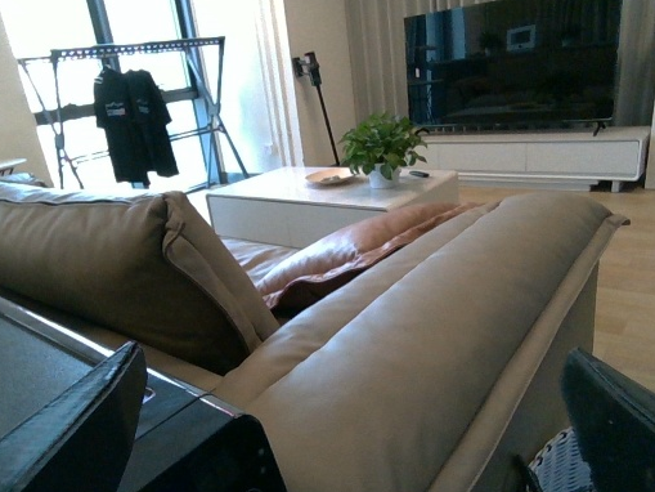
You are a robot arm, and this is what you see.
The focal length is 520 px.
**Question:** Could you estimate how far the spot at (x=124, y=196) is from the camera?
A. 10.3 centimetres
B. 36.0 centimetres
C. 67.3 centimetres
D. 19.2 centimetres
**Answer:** C

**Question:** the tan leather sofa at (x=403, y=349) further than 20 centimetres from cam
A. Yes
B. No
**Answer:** A

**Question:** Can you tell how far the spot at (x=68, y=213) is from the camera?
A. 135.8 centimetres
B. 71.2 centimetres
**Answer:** B

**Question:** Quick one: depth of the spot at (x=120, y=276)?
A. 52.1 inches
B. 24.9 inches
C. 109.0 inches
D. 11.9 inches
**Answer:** B

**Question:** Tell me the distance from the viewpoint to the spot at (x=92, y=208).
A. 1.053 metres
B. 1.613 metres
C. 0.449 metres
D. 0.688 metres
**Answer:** D

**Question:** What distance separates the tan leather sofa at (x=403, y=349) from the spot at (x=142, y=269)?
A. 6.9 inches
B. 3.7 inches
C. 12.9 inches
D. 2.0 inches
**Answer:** C

